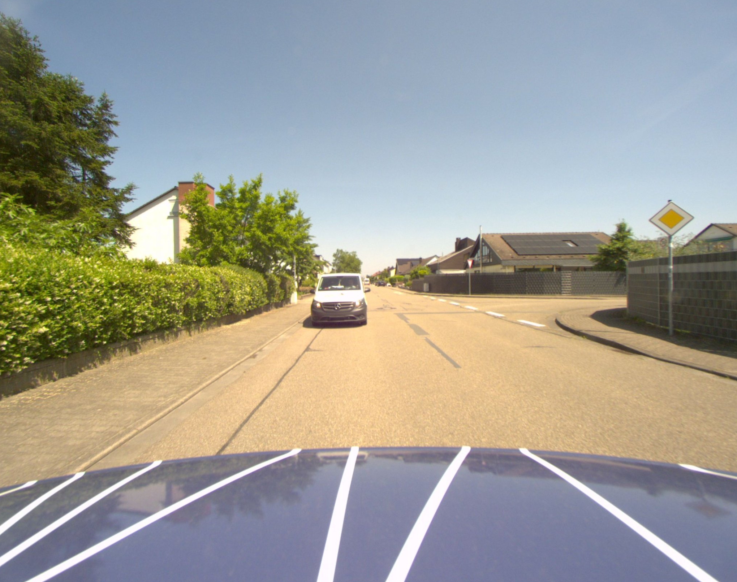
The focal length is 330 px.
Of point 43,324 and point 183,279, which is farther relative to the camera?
point 183,279

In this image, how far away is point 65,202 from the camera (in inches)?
506

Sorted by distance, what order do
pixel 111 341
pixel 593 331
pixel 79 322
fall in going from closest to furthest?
pixel 79 322 < pixel 111 341 < pixel 593 331

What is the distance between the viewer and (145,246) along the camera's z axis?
978 inches

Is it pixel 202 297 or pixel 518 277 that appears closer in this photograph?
pixel 202 297

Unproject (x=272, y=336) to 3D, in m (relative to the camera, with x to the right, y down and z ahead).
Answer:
(-2.93, 1.39, 9.92)

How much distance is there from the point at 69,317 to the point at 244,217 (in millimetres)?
11869

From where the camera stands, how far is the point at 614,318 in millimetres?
12339

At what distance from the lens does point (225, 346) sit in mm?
8389

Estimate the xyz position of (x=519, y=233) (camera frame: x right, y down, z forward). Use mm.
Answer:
(17605, -6842, 39257)

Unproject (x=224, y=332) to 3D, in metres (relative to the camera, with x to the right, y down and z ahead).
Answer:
(-4.64, 1.33, 10.38)

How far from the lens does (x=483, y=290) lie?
28429mm

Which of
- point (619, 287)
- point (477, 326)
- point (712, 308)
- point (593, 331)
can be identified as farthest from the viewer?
point (619, 287)

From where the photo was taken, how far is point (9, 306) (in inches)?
156

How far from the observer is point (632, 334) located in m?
9.16

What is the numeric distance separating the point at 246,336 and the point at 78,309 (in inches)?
205

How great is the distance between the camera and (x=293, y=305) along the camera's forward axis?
21169 mm

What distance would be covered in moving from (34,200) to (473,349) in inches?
843

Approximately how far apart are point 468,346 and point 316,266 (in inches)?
1048

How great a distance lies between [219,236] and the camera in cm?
1347

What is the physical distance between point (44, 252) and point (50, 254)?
5.8 inches

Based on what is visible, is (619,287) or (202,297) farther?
(619,287)

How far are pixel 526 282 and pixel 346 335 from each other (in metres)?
21.4
